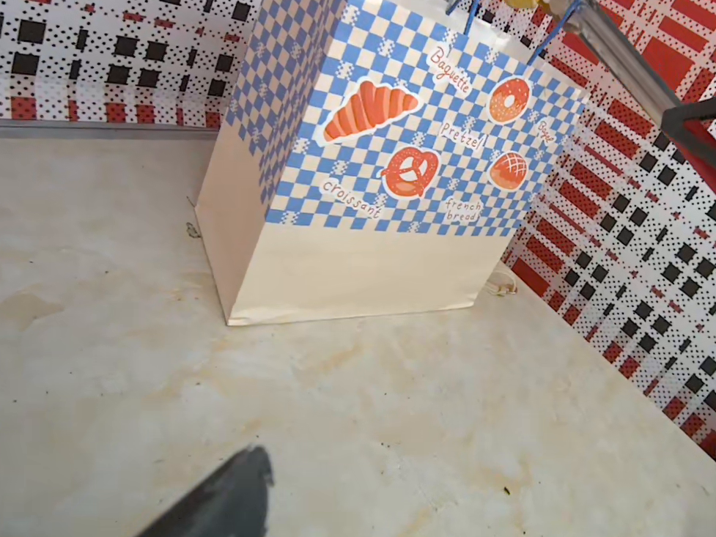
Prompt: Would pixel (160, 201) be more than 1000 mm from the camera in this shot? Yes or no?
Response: No

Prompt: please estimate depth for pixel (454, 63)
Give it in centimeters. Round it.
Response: Roughly 37 cm from the viewpoint.

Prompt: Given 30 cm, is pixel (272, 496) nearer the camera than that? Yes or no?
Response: No

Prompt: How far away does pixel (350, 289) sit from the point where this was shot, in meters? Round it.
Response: Roughly 0.49 m.

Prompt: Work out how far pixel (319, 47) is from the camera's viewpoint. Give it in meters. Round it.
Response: Estimated at 0.34 m.

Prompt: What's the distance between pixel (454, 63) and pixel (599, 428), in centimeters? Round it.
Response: 40 cm or so.

